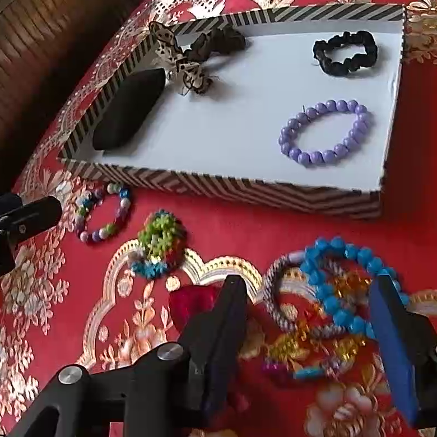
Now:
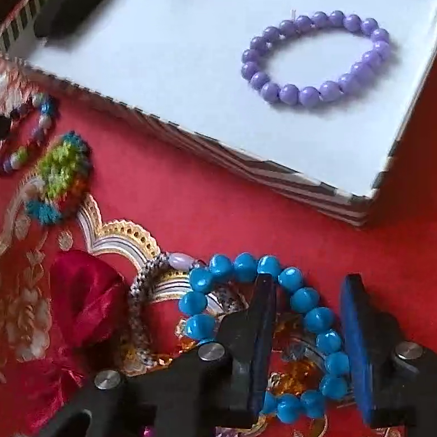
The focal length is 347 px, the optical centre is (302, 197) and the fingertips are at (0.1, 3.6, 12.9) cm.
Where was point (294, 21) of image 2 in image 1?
[305, 112]
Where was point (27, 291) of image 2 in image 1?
[140, 331]
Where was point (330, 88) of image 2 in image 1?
[340, 148]
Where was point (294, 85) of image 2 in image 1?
[318, 151]
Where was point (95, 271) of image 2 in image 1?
[211, 295]
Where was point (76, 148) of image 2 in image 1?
[171, 217]
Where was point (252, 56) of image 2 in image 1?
[285, 140]
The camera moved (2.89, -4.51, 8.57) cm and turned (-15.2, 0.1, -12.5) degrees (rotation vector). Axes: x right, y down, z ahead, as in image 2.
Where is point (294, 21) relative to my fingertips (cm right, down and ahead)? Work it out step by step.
In image 1: (305, 112)
Lens distortion: large, but it mostly cancels out here
Corrected for the turn = (305, 112) rotated by (15.2, -0.1, 12.5) degrees = (336, 9)
Shift in x = 336 - 294 = 42 px
Pixels from centre = 336 - 302 = 34 px
Depth = (focal length · move right - pixels from centre · move ahead) / shift = (347 · 2.89 - 34 · 8.57) / 42 = (1002.83 - 291.38) / 42 = 711.45 / 42 = 16.9 cm
Right of the camera ≈ -0.4 cm
Down from the camera ≈ -9.5 cm
Offset = (right, down, depth) - fingertips = (-0.4, -9.5, 16.9) - (0.1, 3.6, 12.9) = (-0.5, -13.1, 4.0) cm
Between the fingers? no
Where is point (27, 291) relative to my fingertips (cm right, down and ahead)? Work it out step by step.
In image 1: (140, 331)
Lens distortion: too large to triangulate
Depth by eye ≈ 15.0 cm
Right of the camera ≈ -16.1 cm
Down from the camera ≈ 5.5 cm
Offset = (right, down, depth) - fingertips = (-16.1, 5.5, 15.0) - (0.1, 3.6, 12.9) = (-16.2, 1.9, 2.1) cm
Between the fingers? no
